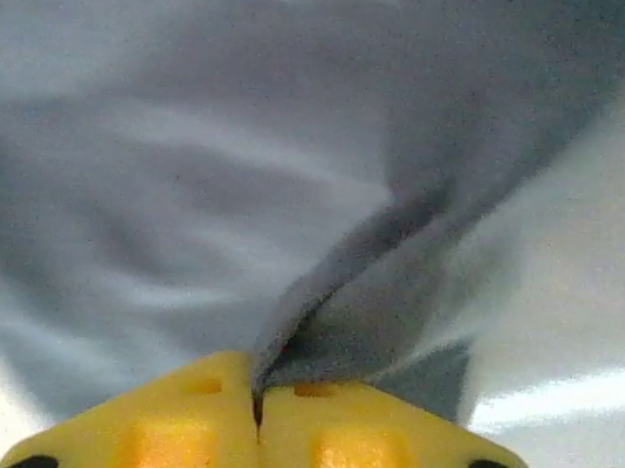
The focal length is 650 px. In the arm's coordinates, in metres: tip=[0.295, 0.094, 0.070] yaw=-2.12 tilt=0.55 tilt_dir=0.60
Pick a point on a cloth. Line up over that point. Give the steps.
Cloth: pixel (389, 270)
Where the gripper would land: (373, 268)
Error right in the picture ≈ 0.007 m
Error up in the picture ≈ 0.007 m
Picture right, in the arm's axes = (cos(yaw), sin(yaw)) = (cos(-2.12), sin(-2.12)) = (-0.522, -0.853)
Picture up, in the arm's axes = (-sin(yaw), cos(yaw)) = (0.853, -0.522)
Move = error right × picture right + error up × picture up = 0.007 × (-0.522, -0.853) + 0.007 × (0.853, -0.522) = (0.002, -0.010) m
New position = tip + move = (0.295, 0.094) + (0.002, -0.010) = (0.297, 0.084) m
Length of the move = √(0.002² + (-0.010)²) = 0.010 m
Lined up already (within 0.02 m)? 0.010 < 0.02, so yes
